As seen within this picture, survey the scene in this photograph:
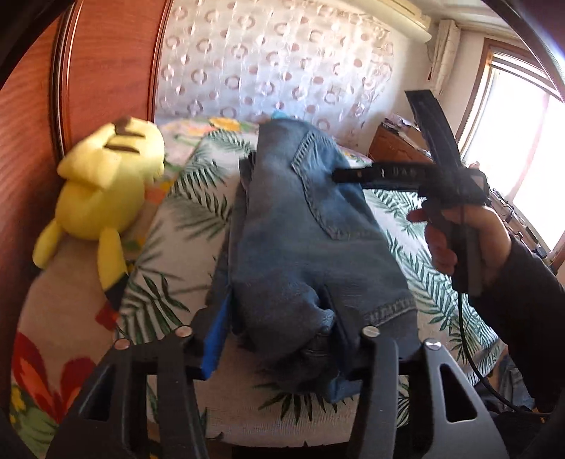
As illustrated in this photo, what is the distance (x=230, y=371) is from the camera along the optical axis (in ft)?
0.36

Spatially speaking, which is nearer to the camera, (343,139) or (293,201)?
(293,201)

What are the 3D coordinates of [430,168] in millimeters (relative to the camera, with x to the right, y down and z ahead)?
(132, -60, 147)

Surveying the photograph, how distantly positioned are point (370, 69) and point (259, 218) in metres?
2.23

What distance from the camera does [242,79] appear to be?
1494 millimetres

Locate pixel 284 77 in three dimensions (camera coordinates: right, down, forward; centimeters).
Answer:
(6.6, -140.1, 152.8)

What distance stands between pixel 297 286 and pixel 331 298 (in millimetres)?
18

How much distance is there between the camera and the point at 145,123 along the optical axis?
459 millimetres

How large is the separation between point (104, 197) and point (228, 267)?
0.34 m

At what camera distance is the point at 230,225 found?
0.19m

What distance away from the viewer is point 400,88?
1582 millimetres

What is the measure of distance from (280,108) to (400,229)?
1.87 metres

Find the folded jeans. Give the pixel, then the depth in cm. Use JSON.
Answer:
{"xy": [300, 226], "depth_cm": 14.0}

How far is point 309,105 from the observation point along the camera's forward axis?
67.93 inches

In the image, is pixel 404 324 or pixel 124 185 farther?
pixel 124 185

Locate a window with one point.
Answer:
(523, 148)

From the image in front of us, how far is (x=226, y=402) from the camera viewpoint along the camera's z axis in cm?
9.6

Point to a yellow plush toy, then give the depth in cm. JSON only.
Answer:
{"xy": [106, 191], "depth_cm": 30.7}

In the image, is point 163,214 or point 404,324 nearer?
point 404,324

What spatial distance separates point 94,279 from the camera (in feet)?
1.03
